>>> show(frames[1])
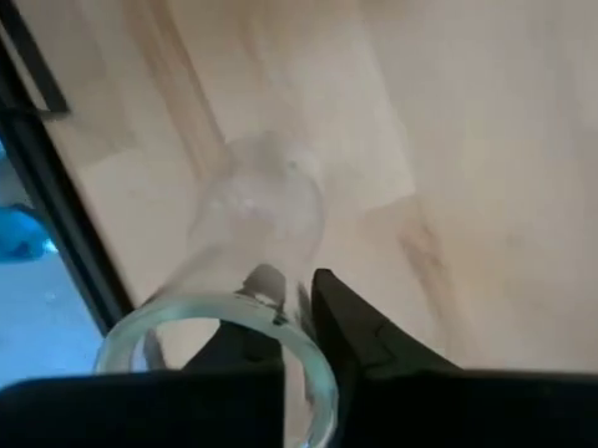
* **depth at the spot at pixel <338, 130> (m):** 0.24
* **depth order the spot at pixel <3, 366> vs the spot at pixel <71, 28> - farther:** spot at pixel <3, 366>
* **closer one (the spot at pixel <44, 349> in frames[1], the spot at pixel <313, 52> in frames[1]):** spot at pixel <313, 52> in frames[1]
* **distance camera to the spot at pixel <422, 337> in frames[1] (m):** 0.27
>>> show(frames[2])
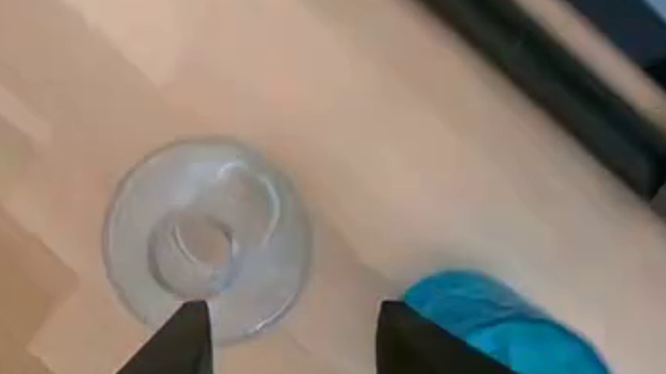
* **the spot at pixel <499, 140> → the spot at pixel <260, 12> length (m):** 0.12
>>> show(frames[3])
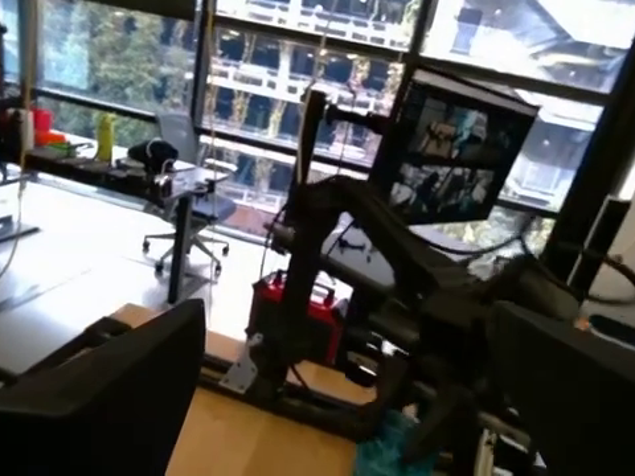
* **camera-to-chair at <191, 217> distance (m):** 2.26
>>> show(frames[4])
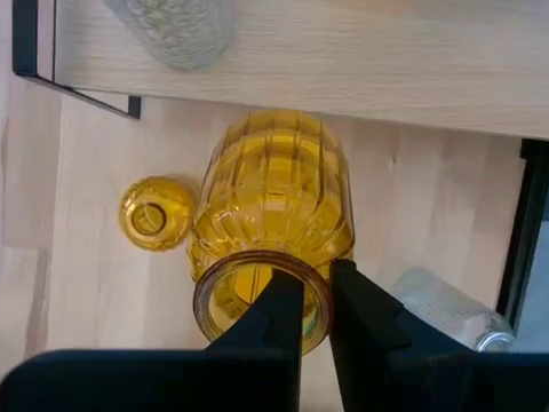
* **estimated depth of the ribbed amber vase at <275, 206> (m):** 0.10
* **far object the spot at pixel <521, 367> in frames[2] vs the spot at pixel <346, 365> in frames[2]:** spot at pixel <346, 365> in frames[2]
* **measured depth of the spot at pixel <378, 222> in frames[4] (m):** 0.38
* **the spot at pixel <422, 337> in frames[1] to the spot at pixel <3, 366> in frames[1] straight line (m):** 1.31
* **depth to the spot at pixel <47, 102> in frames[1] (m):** 0.23
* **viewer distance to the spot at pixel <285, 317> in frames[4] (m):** 0.07
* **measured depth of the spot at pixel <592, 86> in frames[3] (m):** 2.59
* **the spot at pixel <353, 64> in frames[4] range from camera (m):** 0.22
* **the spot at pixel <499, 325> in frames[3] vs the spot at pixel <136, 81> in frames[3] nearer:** spot at pixel <499, 325> in frames[3]
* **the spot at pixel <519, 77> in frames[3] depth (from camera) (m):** 2.65
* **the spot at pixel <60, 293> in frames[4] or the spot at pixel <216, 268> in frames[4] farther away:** spot at pixel <60, 293> in frames[4]
